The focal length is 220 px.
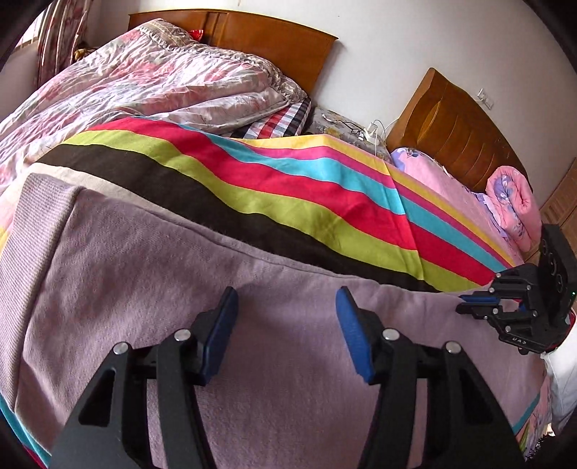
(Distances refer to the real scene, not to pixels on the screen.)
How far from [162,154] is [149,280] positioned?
132 mm

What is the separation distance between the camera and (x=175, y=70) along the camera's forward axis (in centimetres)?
75.0

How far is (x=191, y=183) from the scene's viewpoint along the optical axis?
0.543 ft

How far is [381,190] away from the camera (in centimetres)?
31.3

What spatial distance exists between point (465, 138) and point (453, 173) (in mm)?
292

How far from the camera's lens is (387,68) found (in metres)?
0.99

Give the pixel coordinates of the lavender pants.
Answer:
(288,360)

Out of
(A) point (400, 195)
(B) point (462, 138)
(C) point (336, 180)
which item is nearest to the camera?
(C) point (336, 180)

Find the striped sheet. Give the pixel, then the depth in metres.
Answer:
[307,188], 0.247 metres

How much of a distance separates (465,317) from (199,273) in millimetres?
265

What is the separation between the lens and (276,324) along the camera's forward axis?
0.12 meters

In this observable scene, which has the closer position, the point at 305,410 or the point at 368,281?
the point at 305,410

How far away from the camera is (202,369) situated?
0.200 feet

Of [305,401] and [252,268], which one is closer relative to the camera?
[305,401]

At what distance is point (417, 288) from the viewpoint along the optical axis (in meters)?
0.20

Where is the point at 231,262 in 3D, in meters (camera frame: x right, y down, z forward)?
(-0.033, 0.015, 0.129)

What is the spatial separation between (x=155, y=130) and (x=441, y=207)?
0.52 m

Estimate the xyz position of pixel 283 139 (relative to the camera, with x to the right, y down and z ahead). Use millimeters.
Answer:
(-8, -177, 374)

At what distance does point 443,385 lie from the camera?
48 mm
